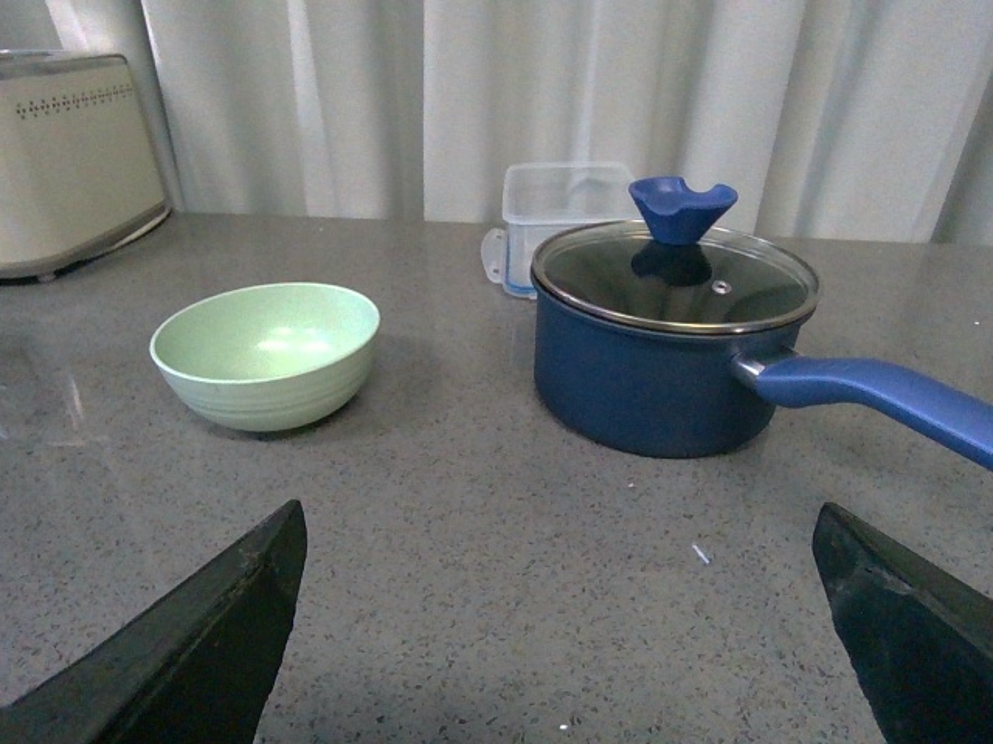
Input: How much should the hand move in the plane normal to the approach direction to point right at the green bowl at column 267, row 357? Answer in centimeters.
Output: left: 17.0, down: 13.4
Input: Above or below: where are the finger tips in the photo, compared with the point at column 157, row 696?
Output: above
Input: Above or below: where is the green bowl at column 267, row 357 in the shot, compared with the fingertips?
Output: above
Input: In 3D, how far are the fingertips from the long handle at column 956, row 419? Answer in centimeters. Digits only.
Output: 20.9
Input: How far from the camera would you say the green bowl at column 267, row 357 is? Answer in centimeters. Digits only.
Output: 43.4
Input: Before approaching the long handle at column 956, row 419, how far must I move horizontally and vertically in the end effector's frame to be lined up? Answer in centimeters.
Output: right: 16.4, down: 5.8
